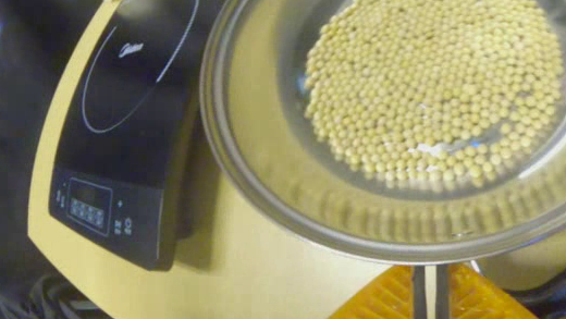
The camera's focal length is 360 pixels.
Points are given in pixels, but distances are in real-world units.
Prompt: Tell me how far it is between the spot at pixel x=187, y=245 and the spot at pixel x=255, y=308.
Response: 92 mm

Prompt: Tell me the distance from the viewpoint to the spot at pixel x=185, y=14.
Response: 323 mm

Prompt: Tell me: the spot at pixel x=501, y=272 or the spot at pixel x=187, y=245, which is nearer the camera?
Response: The spot at pixel x=501, y=272

